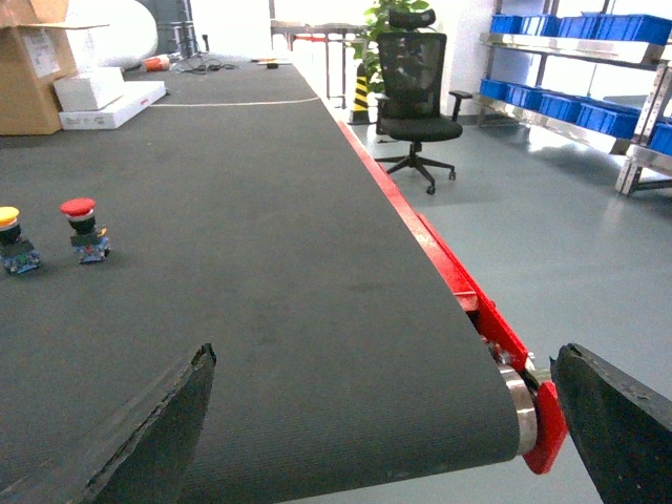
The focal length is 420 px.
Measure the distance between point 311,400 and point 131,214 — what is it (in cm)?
49.3

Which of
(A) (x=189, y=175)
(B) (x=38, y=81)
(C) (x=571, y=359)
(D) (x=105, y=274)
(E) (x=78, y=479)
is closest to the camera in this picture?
(E) (x=78, y=479)

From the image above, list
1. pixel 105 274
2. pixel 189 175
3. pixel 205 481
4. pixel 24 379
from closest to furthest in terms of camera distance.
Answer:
pixel 205 481, pixel 24 379, pixel 105 274, pixel 189 175

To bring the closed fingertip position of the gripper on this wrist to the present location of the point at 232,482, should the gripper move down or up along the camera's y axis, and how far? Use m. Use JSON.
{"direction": "down", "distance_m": 0.150}

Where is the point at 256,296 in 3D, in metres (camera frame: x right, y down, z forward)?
(-0.101, 0.042, 0.494)

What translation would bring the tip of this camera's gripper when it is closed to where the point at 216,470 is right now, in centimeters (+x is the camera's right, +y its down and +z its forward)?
(-10.7, 14.1, 22.6)

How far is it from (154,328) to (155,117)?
1.04 m

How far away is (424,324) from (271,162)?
0.60m

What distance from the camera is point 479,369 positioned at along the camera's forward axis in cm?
40.4

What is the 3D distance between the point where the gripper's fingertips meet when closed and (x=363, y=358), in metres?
0.32

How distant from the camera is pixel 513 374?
1.338 ft

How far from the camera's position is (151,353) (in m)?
0.41

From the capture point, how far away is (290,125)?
119.7 centimetres

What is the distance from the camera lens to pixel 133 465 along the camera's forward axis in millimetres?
68

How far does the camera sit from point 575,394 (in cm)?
9.1

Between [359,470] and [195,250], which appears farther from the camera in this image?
[195,250]

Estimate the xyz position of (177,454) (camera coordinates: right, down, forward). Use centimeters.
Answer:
(-3.3, 3.8, 8.3)

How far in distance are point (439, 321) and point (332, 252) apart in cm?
19.3

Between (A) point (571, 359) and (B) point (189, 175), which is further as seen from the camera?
(B) point (189, 175)

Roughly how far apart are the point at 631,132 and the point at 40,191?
10.585ft

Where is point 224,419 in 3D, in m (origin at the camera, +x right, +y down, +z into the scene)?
(-0.099, 0.133, 0.351)

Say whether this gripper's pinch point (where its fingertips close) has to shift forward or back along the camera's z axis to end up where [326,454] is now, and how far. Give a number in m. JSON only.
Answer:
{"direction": "forward", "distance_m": 0.241}

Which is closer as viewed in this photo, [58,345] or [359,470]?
[359,470]

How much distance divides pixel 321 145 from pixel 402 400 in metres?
0.79

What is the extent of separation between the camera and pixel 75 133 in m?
1.10

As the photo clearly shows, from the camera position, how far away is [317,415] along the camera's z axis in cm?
35.9

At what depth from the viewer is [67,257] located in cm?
56.2
